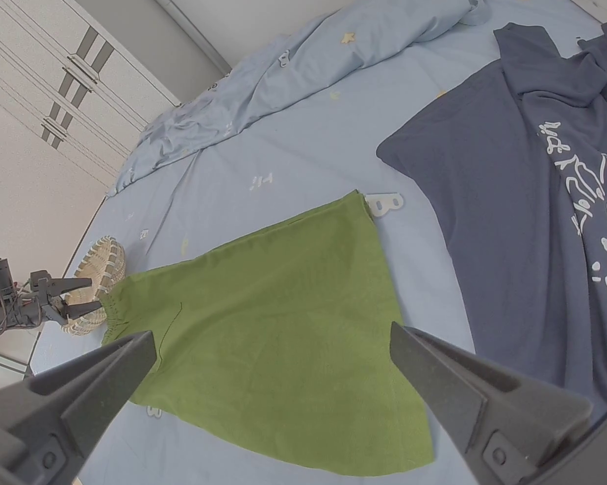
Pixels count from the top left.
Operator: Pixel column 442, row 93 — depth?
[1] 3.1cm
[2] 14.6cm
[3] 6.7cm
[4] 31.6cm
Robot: 4
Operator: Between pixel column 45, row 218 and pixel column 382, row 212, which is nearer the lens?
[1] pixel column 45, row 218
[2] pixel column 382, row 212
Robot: 2
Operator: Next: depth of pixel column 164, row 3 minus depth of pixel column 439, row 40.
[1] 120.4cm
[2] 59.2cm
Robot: 2
